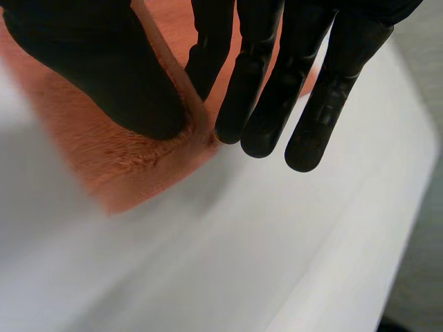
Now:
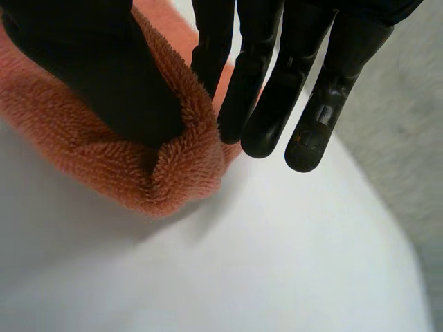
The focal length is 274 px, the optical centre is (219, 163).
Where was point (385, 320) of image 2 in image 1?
[367, 167]
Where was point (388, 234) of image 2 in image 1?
[410, 121]
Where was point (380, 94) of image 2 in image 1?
out of view
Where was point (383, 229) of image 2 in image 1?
[405, 115]
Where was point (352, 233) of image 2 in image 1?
[360, 104]
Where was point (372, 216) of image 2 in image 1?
[396, 101]
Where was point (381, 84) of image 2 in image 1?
out of view
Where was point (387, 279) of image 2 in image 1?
[387, 147]
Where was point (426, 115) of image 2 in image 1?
out of view
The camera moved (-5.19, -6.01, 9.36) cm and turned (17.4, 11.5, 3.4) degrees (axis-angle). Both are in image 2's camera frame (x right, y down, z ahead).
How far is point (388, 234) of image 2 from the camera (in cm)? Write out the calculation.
Match in image 1: (410, 121)
Lens distortion: small
Corrected for the turn = (410, 121) rotated by (-17.4, -11.5, -3.4) degrees = (337, 197)
Disparity in x = 337 − 388 = -51 px
Pixels from centre = 337 − 219 = 118 px
Depth = (focal length × move right − pixels from centre × move ahead) ÷ disparity = (274 × (-5.19) − 118 × 9.36) ÷ (-51) = (-1422.06 − 1104.48) ÷ (-51) = -2526.54 ÷ (-51) = 49.5 cm
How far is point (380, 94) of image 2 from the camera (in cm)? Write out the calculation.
Match in image 1: out of view, so can't triangulate
Depth ≈ 53.6 cm
